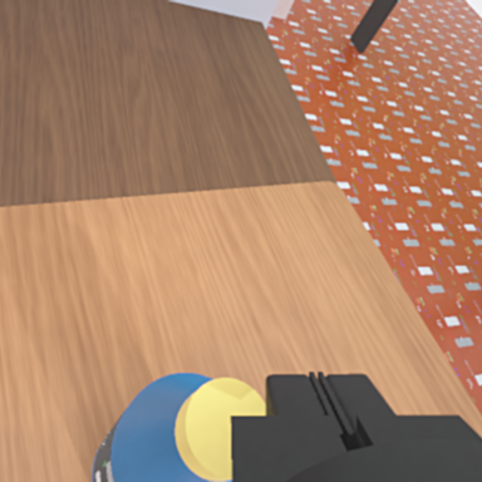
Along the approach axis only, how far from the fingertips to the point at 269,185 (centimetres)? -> 32.9 cm
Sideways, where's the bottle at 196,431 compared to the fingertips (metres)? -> 0.037 m to the left
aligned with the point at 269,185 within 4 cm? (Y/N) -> N
